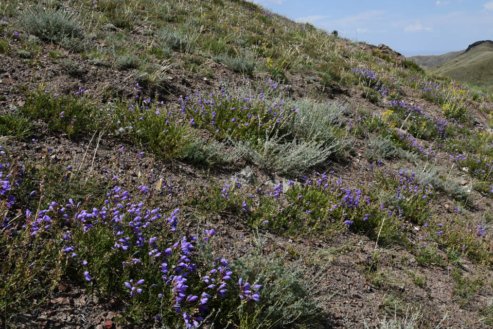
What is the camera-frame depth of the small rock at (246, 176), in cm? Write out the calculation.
Edges: (234, 180), (255, 180)
Physical size parallel to the image plane ≈ 23.0 cm
Apparent size = 255 − 234 = 21 px
Focal length ≈ 390 px
Distance from the camera = focal length × physical size ÷ apparent size = 390 × 23.0 ÷ 21 = 427.1 cm
